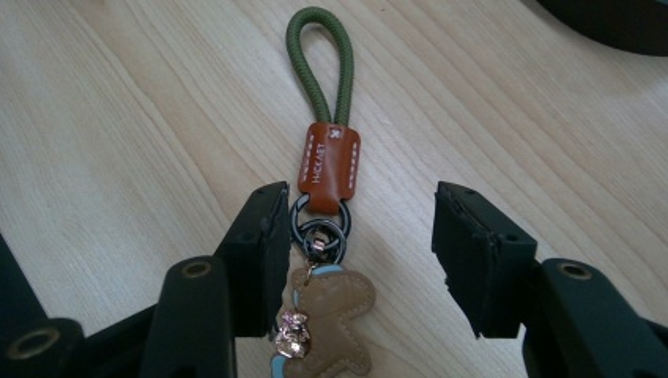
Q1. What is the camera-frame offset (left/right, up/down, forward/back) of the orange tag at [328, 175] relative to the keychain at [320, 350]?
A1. Right 3 millimeters, up 72 millimeters and forward 10 millimeters.

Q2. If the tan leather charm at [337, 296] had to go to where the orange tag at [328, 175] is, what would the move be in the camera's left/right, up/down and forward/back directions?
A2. Left 4 millimeters, up 50 millimeters and forward 8 millimeters.

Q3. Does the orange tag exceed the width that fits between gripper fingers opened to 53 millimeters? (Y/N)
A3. N.

